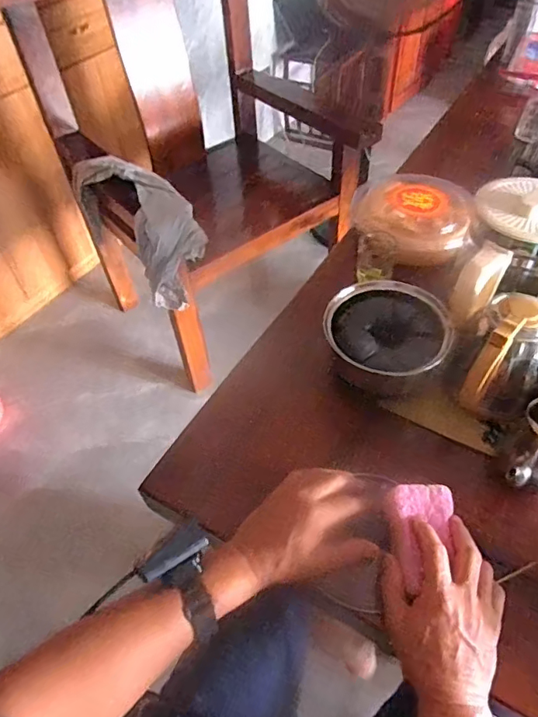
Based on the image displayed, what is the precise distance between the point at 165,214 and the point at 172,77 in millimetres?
581

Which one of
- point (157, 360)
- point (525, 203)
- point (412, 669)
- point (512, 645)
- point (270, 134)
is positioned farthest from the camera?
point (270, 134)

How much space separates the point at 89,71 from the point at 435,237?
4.578ft

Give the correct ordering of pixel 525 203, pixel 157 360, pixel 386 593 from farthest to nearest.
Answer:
pixel 157 360
pixel 525 203
pixel 386 593

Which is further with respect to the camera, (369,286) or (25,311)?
(25,311)

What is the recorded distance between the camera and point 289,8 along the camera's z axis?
223.3 centimetres

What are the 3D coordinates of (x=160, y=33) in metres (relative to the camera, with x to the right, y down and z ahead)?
(-0.279, -0.839, 1.304)

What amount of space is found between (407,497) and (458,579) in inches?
3.81

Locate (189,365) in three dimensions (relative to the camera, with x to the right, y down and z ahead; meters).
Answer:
(-0.234, 0.022, 1.474)

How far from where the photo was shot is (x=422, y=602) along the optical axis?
46.0cm

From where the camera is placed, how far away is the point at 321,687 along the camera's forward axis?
1060 millimetres

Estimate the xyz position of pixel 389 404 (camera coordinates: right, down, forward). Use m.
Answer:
(0.168, 0.064, 0.677)

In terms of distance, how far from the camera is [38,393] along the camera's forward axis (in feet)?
4.875

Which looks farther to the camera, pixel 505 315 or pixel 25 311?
pixel 25 311

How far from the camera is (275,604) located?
0.670m

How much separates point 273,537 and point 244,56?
4.820 ft

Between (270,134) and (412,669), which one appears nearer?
(412,669)

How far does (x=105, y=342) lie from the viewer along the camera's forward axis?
163.1 cm

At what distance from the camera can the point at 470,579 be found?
464 millimetres

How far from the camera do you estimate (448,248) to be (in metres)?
0.810

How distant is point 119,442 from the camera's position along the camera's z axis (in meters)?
1.488

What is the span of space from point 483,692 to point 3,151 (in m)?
1.764

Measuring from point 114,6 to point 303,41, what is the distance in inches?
54.38
